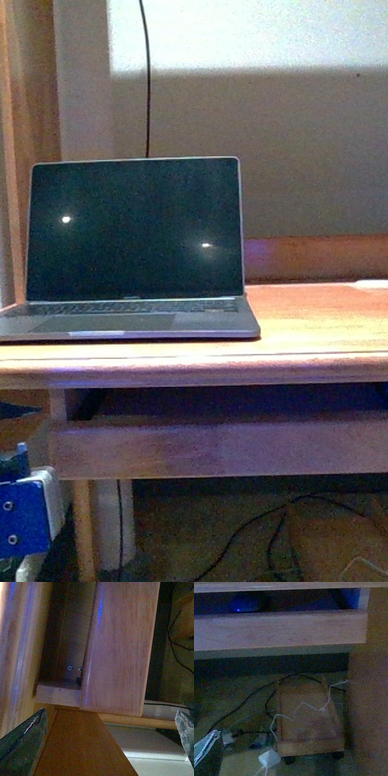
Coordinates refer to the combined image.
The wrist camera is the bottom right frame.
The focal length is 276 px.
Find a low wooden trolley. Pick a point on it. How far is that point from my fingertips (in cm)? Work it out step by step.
Where the fingertips would meet: pixel (331, 741), depth ≈ 10.0 cm
Low wooden trolley: pixel (306, 725), depth ≈ 107.0 cm
Forward = object depth − fingertip depth = 107.0 − 10.0 = 97.0 cm
Right of the fingertips ≈ -2.1 cm
Down from the fingertips ≈ 15.6 cm
Total distance = √(forward² + right² + down²) = √(97.0² + (-2.1)² + 15.6²) = 98.3 cm
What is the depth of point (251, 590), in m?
0.354
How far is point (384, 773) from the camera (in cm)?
66.1
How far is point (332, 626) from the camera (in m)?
0.378
